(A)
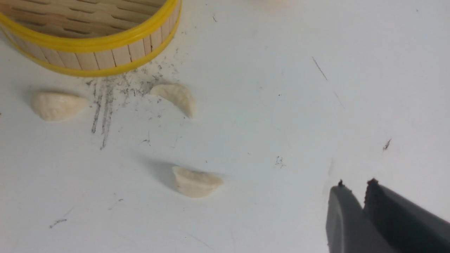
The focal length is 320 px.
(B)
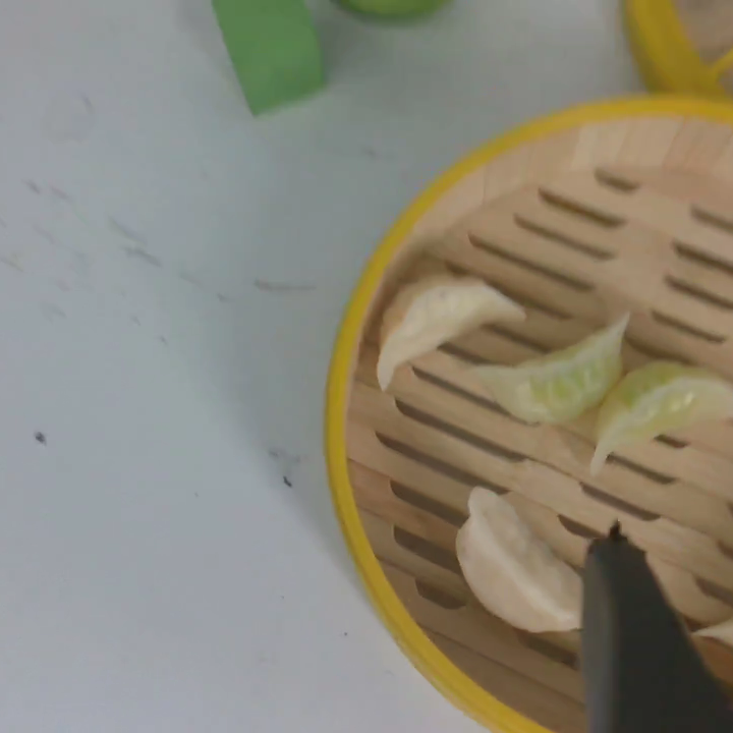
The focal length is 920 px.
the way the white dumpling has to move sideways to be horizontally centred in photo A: right.
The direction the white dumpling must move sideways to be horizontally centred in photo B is left.
